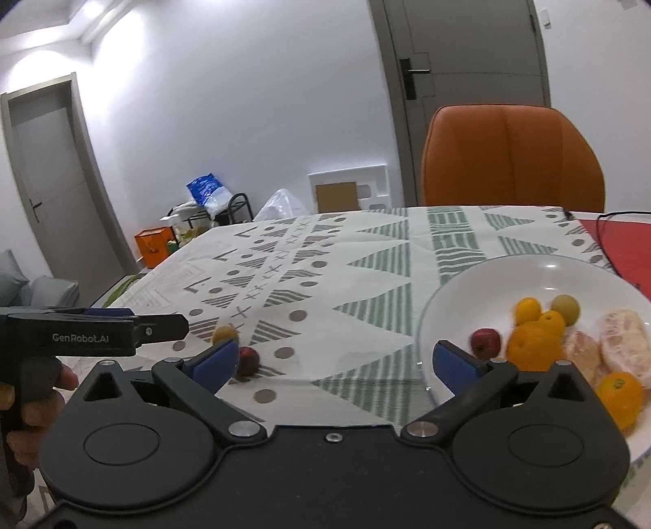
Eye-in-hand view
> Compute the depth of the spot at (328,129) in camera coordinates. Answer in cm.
155.8 centimetres
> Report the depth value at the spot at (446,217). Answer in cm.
41.9 centimetres
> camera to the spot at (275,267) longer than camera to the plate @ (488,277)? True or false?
true
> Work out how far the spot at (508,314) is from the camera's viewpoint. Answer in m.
0.219 metres
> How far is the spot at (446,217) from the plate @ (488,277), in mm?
206 millimetres
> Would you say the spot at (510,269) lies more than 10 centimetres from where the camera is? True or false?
true
